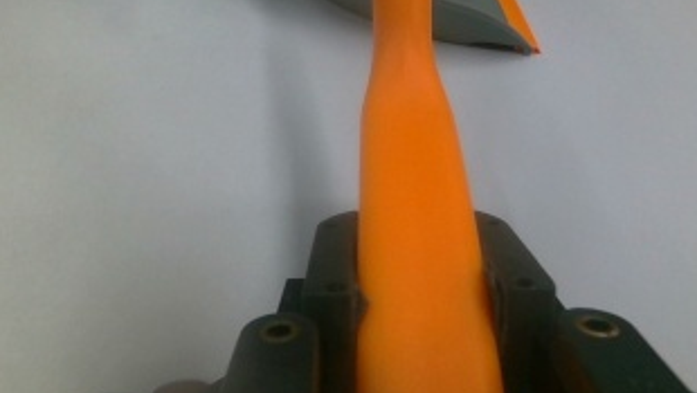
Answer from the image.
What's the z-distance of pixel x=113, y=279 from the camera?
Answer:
~5.9 inches
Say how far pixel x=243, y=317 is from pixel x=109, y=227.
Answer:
~2.2 inches
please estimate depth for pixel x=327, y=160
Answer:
~7.5 inches
